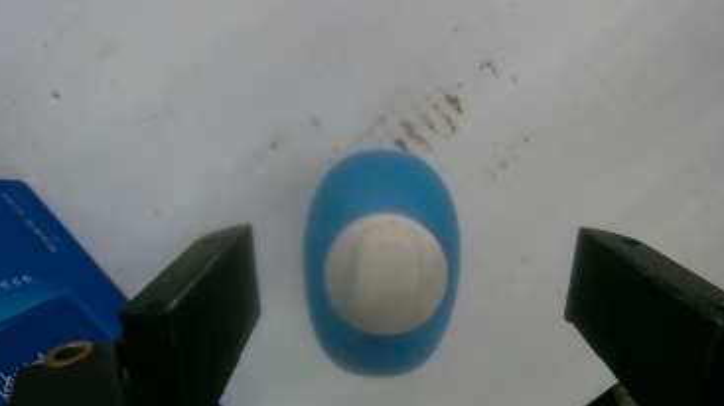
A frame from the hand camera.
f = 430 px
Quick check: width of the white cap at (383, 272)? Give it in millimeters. ~31 mm.
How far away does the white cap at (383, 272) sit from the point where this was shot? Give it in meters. ~0.105 m.
